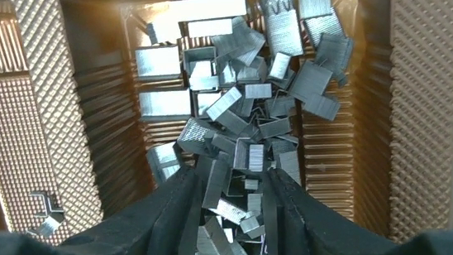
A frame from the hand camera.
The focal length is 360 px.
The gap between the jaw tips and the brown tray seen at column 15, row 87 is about 10.7 centimeters.
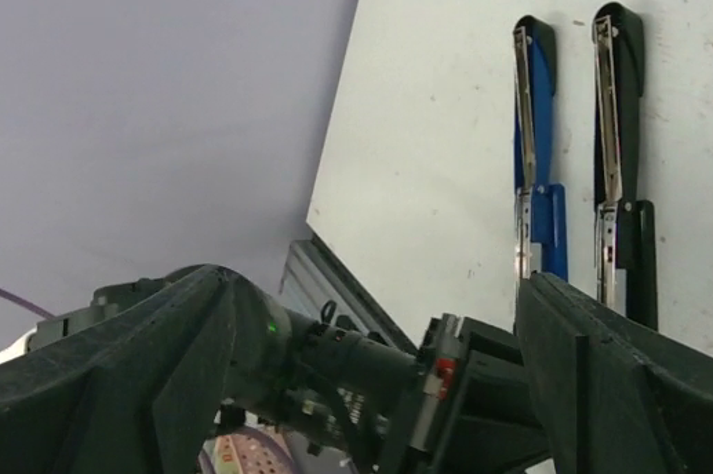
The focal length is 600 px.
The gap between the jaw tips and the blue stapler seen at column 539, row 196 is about 34.0 centimeters.
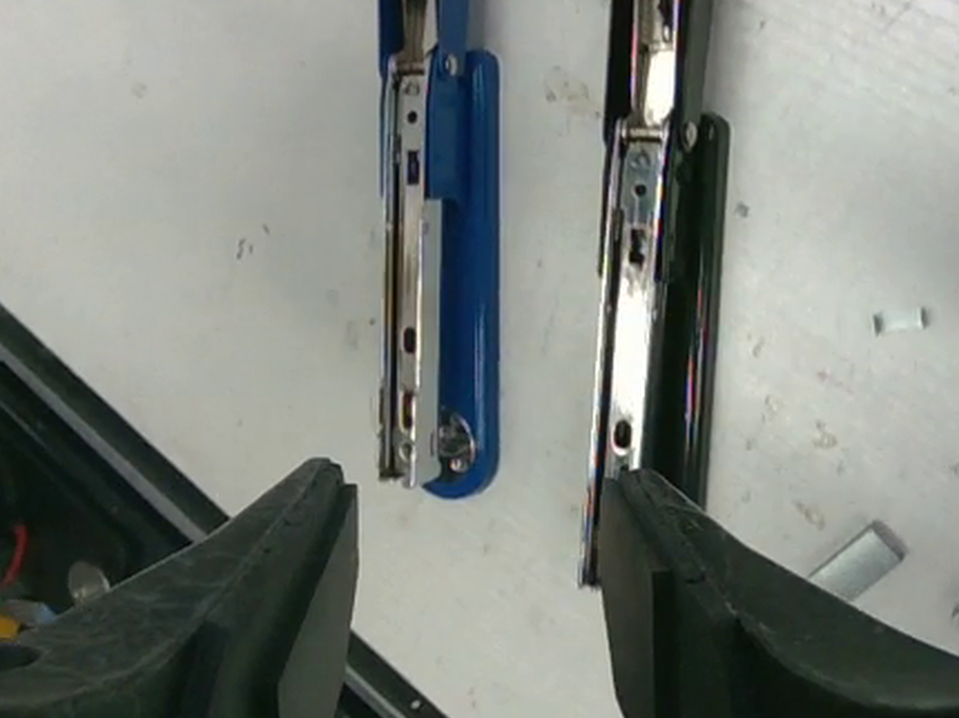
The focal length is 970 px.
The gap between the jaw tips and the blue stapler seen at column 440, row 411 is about 18.4 centimeters.
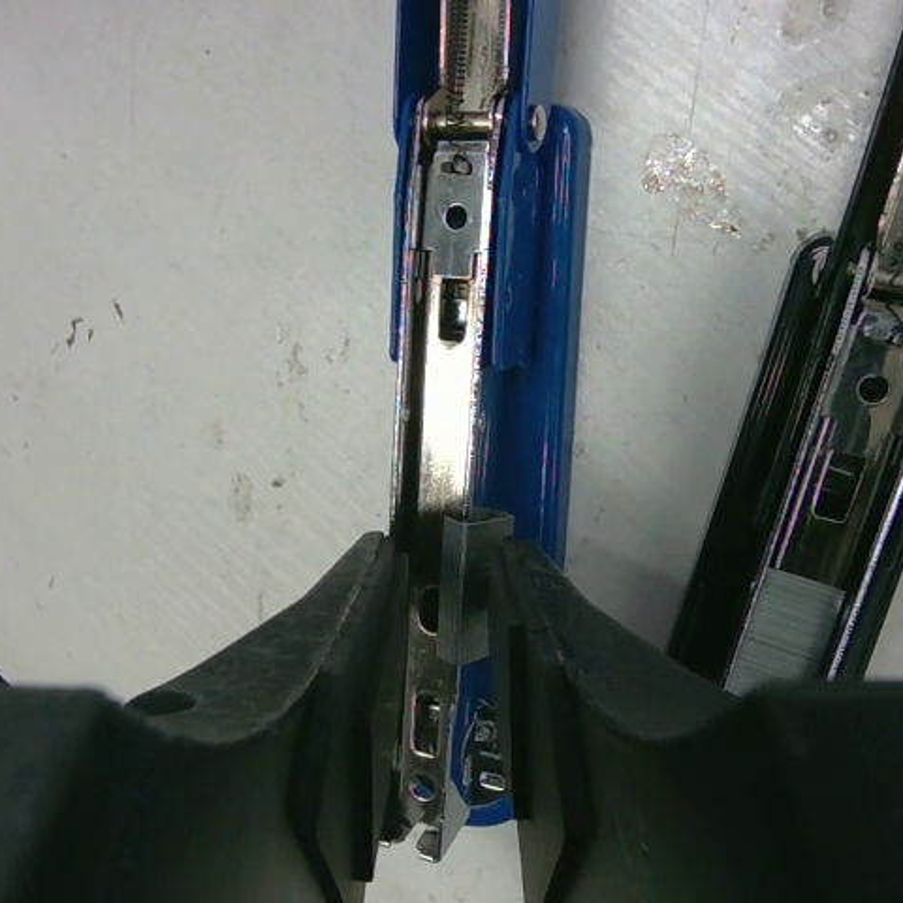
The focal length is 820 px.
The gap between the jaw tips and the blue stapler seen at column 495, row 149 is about 7.0 centimeters.
